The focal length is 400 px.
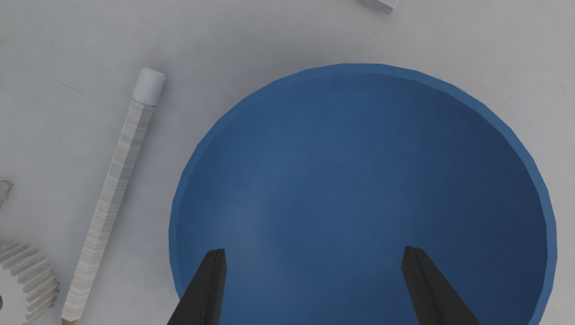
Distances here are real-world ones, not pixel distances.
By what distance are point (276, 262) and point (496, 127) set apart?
106 millimetres

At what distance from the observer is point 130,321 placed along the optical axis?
20.1 centimetres

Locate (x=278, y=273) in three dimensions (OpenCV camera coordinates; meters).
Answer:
(-0.004, 0.051, 0.180)

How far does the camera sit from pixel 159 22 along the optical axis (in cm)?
17.1

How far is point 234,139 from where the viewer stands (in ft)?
0.49

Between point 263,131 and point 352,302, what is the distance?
0.09m

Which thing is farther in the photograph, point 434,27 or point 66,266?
point 66,266

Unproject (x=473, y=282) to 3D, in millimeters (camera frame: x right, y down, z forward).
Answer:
(74, 48, 158)

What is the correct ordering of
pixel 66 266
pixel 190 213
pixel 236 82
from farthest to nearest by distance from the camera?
pixel 66 266, pixel 236 82, pixel 190 213

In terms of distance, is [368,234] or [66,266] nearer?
[368,234]

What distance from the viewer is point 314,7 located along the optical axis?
0.16 metres

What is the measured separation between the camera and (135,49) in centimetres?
17.5

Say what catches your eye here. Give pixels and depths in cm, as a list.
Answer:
- bowl (360, 196): 17.1 cm
- pencil (112, 191): 17.8 cm

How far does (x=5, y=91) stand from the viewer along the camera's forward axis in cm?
18.6

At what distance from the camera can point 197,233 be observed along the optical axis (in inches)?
6.19

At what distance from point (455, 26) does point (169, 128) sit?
12.8cm

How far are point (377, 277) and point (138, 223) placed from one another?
114 mm

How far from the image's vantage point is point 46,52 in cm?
18.0
